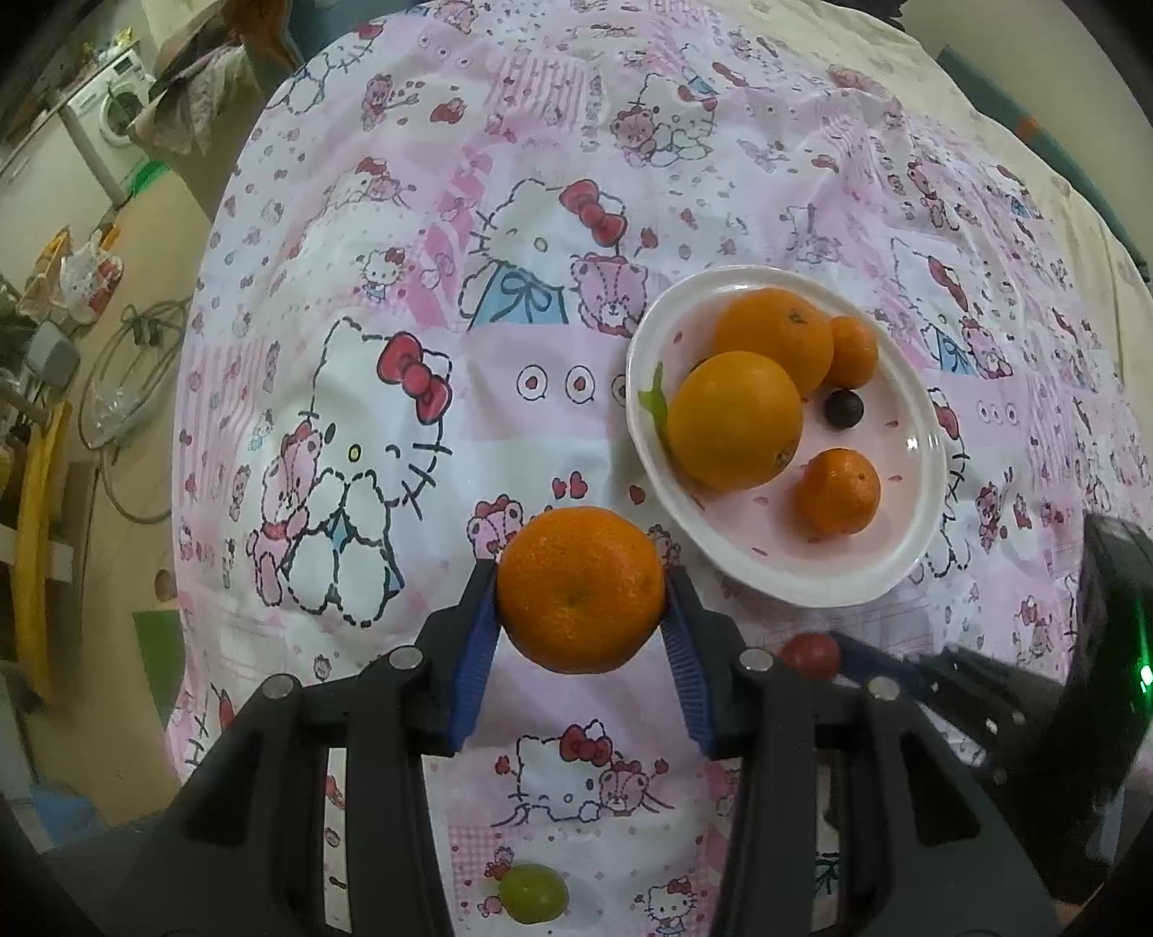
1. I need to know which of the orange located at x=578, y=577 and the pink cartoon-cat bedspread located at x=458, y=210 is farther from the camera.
The pink cartoon-cat bedspread.
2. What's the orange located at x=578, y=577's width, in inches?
Something like 1.6 in.
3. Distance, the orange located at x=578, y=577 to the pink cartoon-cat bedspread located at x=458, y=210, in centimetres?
approx 24.0 cm
